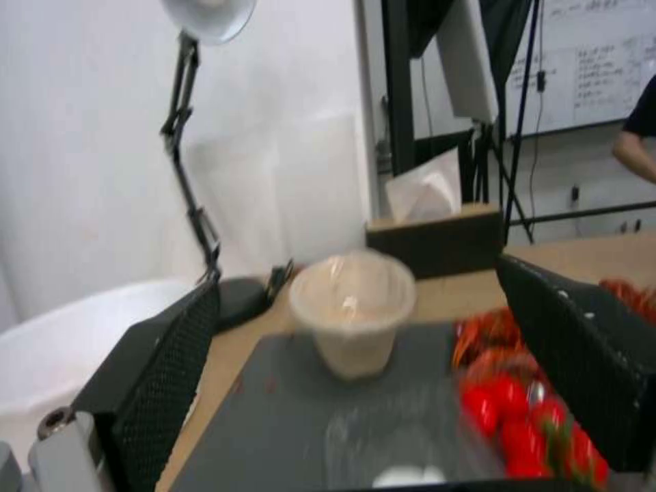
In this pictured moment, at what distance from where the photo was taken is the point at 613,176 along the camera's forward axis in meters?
2.394

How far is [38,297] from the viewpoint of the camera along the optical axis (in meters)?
0.844

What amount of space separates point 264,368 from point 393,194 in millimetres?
303

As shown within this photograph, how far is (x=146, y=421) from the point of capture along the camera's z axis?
75 millimetres

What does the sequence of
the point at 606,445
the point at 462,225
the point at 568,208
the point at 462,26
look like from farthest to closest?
the point at 568,208 > the point at 462,26 > the point at 462,225 > the point at 606,445

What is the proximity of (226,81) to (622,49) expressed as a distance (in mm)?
2594

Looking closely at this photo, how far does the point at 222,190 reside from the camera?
2.317 ft

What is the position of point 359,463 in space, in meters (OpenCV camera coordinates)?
(0.026, 0.130, 0.269)

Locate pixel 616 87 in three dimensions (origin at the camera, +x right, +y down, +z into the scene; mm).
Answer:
(1861, -781, 2116)

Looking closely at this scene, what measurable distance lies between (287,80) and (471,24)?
711 millimetres

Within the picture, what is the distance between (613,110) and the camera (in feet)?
7.032

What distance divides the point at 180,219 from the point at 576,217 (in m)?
2.809

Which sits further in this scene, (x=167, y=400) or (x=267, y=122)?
(x=267, y=122)

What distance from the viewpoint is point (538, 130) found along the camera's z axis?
223.4 centimetres

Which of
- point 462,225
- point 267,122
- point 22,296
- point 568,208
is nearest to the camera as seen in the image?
point 462,225

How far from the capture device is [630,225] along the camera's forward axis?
2.427m

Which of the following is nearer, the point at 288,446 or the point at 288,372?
the point at 288,446

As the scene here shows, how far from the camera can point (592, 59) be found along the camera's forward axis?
2103 millimetres

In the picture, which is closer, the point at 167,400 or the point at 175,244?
the point at 167,400

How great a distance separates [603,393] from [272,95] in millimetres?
650

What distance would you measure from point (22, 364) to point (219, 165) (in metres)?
0.417

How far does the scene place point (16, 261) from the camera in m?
0.831

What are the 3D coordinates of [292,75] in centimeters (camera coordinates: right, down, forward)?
(-6.5, -25.0, 63.7)
